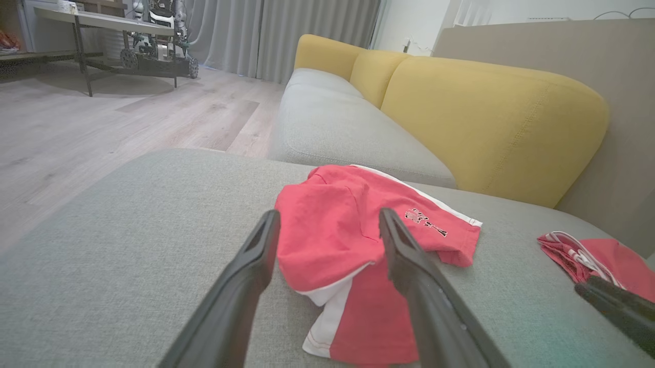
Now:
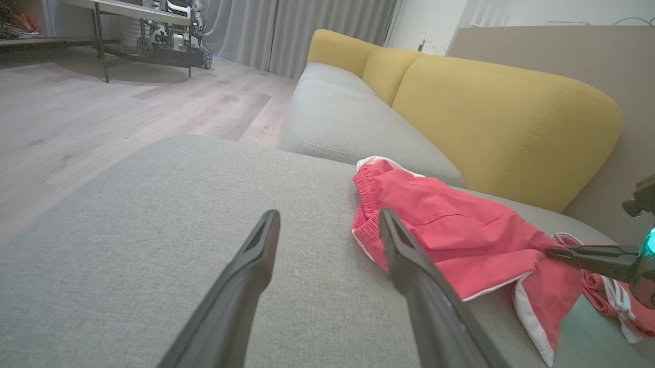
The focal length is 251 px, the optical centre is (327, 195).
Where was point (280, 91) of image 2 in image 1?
[268, 98]
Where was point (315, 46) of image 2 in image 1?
[302, 51]
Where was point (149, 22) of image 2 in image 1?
[132, 34]
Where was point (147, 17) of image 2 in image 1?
[129, 29]
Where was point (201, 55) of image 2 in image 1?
[186, 64]
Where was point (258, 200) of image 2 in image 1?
[244, 216]
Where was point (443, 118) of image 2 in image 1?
[432, 119]
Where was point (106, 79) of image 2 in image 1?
[90, 93]
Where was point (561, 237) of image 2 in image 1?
[556, 235]
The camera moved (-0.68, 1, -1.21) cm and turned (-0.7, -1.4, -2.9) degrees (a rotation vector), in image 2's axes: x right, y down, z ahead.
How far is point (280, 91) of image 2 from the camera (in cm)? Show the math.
In image 1: (268, 98)
Lens distortion: small
Corrected for the turn = (268, 98) rotated by (0.7, 1.4, 2.9) degrees = (279, 92)
Disparity in x = 279 - 280 = -1 px, too small to triangulate
Estimated depth: about 257.4 cm
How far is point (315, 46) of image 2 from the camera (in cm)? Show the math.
In image 1: (302, 51)
Lens distortion: small
Corrected for the turn = (302, 51) rotated by (0.7, 1.4, 2.9) degrees = (315, 46)
Disparity in x = 315 - 315 = 0 px, too small to triangulate
Estimated depth: about 264.1 cm
